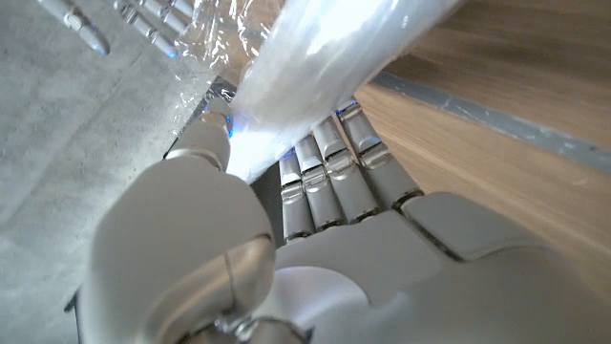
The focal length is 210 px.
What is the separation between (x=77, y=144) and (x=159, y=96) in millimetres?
272

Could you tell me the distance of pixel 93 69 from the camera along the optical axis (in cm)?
61.1

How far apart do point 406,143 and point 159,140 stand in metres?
0.87

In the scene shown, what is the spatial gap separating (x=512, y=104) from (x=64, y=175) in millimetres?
1029

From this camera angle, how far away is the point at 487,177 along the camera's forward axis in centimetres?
21.0

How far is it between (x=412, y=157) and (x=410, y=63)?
0.454ft

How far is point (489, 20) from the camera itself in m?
0.11

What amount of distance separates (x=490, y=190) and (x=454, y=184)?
0.04 m

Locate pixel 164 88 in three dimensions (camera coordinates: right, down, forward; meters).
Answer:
(-0.477, -0.287, 0.743)

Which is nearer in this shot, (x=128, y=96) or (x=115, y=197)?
(x=128, y=96)

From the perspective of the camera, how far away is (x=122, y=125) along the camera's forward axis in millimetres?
713

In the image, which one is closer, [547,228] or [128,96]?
[547,228]

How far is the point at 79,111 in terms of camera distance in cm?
62.9

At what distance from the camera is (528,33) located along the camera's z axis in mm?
106

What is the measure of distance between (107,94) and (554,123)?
3.082ft

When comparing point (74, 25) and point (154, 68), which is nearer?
point (74, 25)

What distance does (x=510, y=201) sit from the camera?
0.21m

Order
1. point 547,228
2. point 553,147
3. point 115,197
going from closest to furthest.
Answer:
point 553,147 < point 547,228 < point 115,197

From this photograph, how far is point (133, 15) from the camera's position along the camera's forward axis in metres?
0.26

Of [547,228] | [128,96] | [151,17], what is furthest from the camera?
[128,96]

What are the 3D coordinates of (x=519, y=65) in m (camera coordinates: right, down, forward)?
(0.123, -0.058, 0.119)

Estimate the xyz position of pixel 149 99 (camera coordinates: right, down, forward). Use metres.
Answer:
(-0.520, -0.245, 0.729)

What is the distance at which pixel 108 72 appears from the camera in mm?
634
